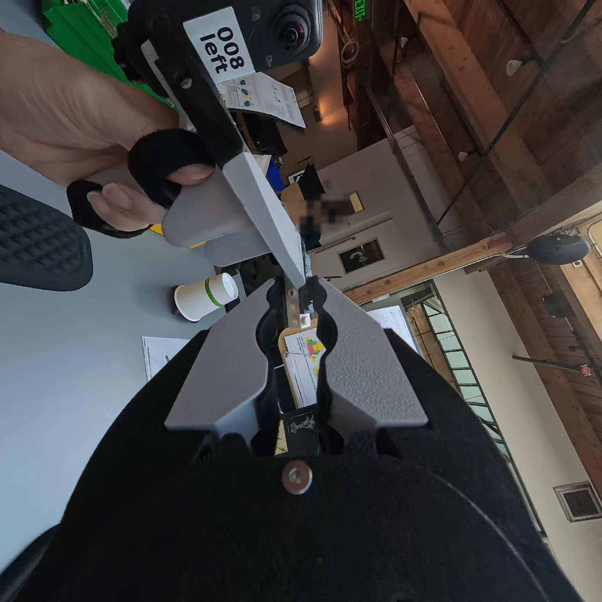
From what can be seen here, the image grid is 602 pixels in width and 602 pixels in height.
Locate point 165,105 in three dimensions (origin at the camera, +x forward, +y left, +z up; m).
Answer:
(0.144, 0.077, 0.112)

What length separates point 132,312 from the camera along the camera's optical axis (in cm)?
44.6

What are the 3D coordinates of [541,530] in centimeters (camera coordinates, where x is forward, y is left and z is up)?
(342.1, -326.4, -311.5)

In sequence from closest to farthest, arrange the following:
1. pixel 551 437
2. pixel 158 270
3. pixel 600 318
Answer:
pixel 158 270 < pixel 600 318 < pixel 551 437

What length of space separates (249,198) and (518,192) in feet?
12.294

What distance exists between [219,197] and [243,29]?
110 mm

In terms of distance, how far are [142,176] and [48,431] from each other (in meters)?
0.332

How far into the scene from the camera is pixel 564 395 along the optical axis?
3.460 meters

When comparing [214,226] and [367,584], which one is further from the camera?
[214,226]

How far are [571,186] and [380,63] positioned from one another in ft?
15.807

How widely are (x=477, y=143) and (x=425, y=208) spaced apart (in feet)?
4.341

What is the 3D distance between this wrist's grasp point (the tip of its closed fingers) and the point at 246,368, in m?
0.083

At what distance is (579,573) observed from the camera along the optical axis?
3.267 m

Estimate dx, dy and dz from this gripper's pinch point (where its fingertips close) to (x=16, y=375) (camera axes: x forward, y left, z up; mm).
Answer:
(122, 309, -94)

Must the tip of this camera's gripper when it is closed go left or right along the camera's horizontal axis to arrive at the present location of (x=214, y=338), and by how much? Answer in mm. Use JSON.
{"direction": "left", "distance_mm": 29}

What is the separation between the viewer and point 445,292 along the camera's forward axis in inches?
158.58

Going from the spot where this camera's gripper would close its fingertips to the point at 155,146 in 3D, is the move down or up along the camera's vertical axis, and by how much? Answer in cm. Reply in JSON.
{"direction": "up", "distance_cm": 5.9}

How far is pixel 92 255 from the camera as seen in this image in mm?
399

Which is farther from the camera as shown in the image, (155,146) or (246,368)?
(155,146)

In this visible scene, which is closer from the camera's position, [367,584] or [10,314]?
[367,584]

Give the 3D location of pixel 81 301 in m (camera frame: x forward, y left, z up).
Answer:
(0.369, 0.321, -0.001)

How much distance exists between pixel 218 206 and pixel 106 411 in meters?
0.374

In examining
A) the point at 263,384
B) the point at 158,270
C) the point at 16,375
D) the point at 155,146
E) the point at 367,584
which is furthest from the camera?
the point at 158,270

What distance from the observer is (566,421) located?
3435 mm

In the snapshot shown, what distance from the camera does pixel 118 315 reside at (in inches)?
16.46

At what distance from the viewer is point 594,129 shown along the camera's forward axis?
82.76 inches

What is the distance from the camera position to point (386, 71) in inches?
192.37
